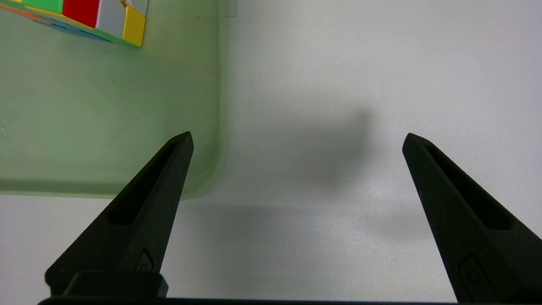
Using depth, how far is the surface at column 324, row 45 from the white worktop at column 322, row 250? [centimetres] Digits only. 12.7
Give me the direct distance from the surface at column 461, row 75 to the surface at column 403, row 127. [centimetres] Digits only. 4.3
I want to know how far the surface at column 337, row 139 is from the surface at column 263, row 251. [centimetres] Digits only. 8.7
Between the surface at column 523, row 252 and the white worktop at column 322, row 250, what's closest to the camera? surface at column 523, row 252
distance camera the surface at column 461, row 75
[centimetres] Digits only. 15.7
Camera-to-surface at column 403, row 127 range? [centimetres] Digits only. 16.3
